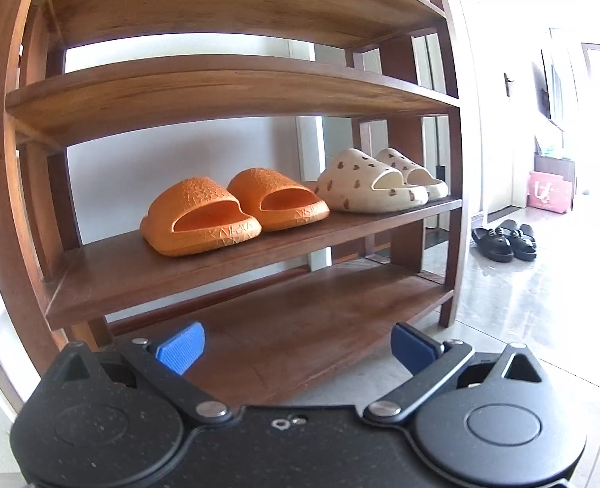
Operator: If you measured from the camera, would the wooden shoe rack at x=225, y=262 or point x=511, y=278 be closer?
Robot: the wooden shoe rack at x=225, y=262
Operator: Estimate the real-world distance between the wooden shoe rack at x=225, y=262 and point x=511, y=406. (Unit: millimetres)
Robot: about 236 mm
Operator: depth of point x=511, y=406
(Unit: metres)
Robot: about 0.050 m
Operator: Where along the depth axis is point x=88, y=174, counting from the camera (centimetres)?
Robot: about 44.5 cm
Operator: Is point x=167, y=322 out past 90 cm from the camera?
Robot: no
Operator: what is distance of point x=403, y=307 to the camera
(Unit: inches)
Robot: about 19.4 in
